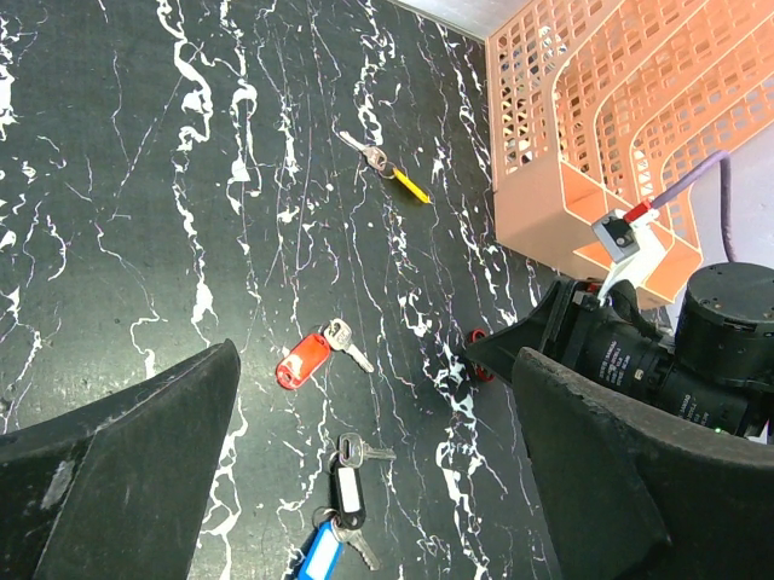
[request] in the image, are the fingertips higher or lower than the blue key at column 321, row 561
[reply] higher
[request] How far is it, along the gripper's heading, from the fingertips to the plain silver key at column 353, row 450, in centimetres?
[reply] 5.5 centimetres
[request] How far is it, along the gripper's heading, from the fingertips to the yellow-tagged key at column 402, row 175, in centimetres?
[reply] 29.9 centimetres
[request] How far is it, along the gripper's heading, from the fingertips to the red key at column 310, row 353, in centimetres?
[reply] 11.0 centimetres
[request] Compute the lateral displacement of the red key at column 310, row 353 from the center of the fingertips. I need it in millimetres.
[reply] left: 49 millimetres
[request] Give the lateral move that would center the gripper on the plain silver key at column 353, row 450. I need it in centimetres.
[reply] left: 1.6 centimetres
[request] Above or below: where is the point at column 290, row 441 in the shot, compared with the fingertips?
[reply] below
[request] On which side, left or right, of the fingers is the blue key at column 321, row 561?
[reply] left
